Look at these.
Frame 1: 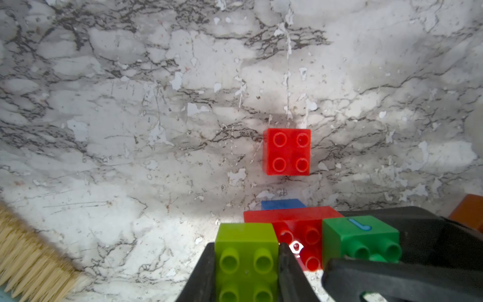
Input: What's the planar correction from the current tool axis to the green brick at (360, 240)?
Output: About 0.056 metres to the right and 0.017 metres up.
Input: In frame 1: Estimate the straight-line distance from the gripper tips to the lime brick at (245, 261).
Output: Around 0.018 metres, I'd say.
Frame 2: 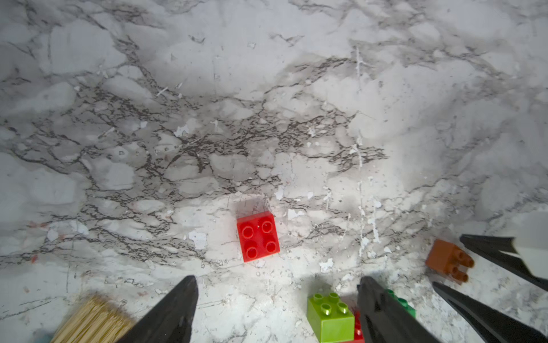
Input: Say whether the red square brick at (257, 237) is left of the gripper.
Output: Yep
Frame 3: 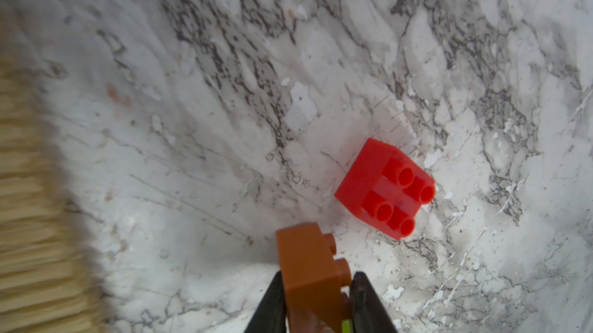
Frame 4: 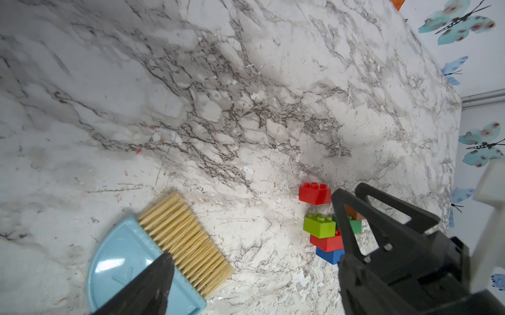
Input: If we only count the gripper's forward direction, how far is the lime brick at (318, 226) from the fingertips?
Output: The lime brick at (318, 226) is 0.115 metres ahead.
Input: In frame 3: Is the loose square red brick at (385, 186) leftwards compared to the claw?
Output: Nope
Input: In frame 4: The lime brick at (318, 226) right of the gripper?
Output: Yep
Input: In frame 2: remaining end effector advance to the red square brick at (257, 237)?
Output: The red square brick at (257, 237) is 0.058 metres ahead.
